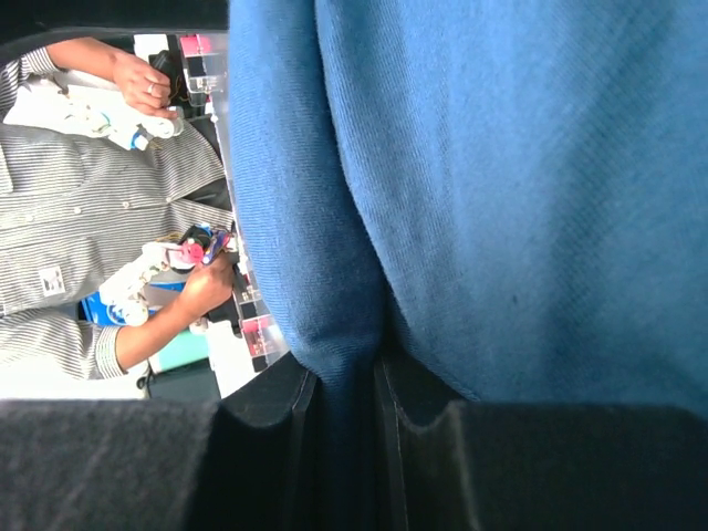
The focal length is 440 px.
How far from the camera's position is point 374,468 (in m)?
0.103

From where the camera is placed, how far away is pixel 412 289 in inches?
3.83

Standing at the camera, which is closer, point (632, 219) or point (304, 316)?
point (632, 219)

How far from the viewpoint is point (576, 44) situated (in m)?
0.061

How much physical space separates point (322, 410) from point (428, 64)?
0.243 ft

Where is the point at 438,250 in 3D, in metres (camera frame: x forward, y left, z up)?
(0.092, -0.018, 0.004)

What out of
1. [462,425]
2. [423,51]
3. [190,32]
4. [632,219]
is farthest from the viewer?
[190,32]

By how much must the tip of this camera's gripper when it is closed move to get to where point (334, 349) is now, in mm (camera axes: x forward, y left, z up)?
(-53, 3, 2)

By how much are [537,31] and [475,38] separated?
13mm

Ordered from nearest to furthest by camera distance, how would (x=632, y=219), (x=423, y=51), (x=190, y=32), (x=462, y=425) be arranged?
(x=462, y=425), (x=632, y=219), (x=423, y=51), (x=190, y=32)

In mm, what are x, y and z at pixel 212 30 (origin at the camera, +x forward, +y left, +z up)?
(169, 55, 94)

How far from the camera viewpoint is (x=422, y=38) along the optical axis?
8.3cm

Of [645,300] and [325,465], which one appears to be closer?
[645,300]

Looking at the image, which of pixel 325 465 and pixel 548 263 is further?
pixel 325 465

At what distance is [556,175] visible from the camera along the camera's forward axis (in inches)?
2.69

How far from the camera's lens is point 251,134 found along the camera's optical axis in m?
0.097

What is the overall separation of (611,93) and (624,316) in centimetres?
3.3

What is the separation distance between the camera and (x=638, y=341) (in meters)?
0.066

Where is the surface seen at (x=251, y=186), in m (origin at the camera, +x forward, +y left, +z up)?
(0.099, 0.023, 0.019)

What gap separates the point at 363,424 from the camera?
102mm

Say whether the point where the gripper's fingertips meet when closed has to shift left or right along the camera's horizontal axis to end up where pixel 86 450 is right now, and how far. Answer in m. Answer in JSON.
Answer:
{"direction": "left", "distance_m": 0.018}

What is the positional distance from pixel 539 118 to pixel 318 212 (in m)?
0.046

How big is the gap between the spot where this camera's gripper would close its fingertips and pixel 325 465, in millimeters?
57

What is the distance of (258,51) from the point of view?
9.5 centimetres

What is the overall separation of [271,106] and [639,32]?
0.067 metres

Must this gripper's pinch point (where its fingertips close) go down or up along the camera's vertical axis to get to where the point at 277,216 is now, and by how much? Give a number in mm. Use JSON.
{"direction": "up", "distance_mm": 31}
